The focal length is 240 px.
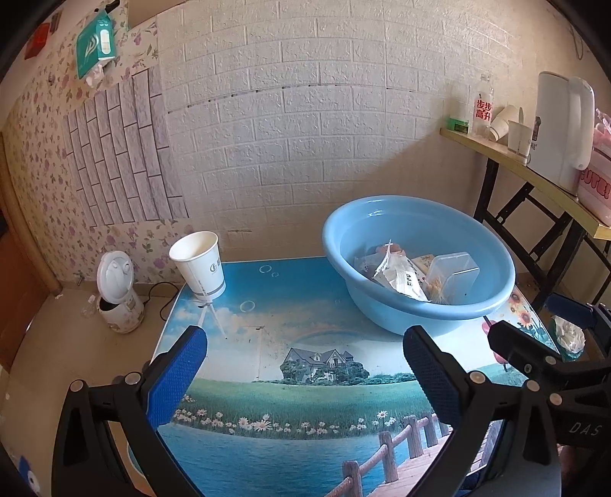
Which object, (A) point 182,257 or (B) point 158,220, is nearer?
(A) point 182,257

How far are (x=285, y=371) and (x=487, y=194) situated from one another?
775 mm

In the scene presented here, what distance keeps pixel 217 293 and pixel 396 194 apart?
64.4cm

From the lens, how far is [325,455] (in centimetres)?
15.6

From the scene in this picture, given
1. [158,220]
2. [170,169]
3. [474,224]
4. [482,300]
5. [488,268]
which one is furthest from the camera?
[158,220]

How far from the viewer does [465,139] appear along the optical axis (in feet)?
1.493

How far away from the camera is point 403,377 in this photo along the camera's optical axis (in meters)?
0.214

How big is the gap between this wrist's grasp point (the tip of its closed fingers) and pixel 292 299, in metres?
0.190

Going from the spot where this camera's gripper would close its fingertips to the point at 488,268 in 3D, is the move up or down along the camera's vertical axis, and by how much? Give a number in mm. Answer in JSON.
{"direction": "up", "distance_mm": 22}

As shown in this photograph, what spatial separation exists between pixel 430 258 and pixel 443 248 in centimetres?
2.9

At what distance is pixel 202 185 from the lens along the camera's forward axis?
0.717m

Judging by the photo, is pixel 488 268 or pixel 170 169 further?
pixel 170 169

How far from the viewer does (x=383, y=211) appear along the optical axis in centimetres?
35.5

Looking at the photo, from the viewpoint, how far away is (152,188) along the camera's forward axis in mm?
713

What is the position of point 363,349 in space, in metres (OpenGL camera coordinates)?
(0.067, -0.102, -0.249)

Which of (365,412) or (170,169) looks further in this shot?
(170,169)

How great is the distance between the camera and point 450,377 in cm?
6.2

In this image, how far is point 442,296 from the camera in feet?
0.723

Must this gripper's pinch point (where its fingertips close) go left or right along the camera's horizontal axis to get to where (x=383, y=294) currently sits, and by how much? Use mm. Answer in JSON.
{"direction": "right", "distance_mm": 66}

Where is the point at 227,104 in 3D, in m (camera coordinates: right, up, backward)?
(-0.229, 0.452, -0.554)

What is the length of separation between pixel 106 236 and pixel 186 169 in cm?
63.1

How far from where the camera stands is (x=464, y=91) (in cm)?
46.9

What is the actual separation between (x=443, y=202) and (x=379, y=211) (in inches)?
21.55

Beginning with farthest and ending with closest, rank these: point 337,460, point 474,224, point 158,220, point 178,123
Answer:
1. point 158,220
2. point 178,123
3. point 474,224
4. point 337,460

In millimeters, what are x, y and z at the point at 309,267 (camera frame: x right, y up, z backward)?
(8, -12, -373)

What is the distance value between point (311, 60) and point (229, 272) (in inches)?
23.27

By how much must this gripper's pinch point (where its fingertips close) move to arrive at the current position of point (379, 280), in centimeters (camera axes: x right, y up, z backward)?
(7.0, 1.5, -8.4)
